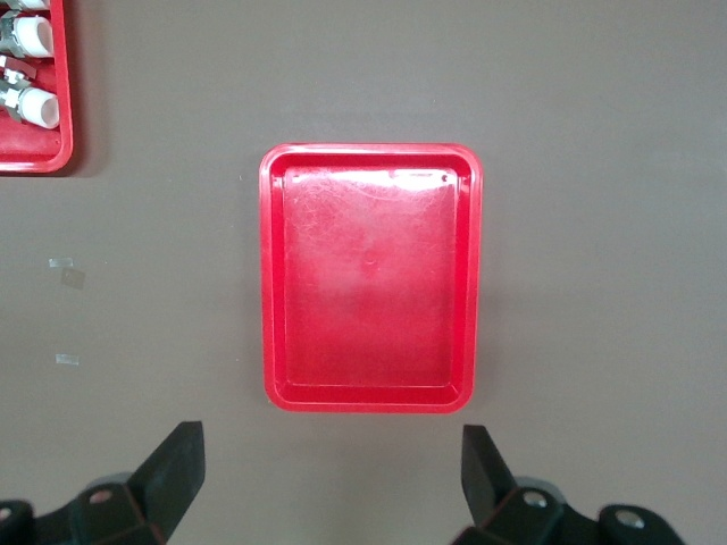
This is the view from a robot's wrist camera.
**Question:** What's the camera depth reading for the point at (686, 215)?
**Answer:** 54.5 centimeters

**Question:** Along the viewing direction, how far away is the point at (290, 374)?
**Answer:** 58.1 centimeters

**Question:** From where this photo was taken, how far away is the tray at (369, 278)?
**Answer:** 56.4 centimeters

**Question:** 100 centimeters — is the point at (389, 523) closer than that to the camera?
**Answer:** Yes

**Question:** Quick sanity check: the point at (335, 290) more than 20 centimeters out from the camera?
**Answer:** Yes

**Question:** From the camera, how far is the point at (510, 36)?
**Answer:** 52.2 centimeters

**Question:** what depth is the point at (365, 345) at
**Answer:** 57.5 centimeters

